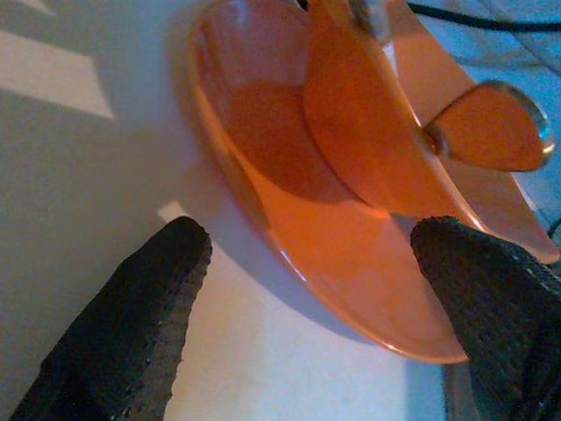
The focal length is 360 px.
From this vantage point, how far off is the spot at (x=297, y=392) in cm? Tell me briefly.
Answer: Approximately 11.3 cm.
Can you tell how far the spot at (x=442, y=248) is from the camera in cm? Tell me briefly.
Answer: Roughly 8.9 cm.
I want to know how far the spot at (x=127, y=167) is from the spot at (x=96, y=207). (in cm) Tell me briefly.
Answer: roughly 1.7 cm
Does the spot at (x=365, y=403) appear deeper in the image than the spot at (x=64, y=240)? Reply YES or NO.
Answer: YES
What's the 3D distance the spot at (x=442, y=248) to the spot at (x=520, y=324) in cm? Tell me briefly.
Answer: Close to 2.9 cm.
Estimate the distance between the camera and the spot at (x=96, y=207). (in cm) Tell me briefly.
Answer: Depth: 9.7 cm.
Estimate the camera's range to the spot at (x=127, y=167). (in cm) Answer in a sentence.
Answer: I'd say 10.8 cm.
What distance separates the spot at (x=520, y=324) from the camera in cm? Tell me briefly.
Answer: Somewhere near 6.3 cm.
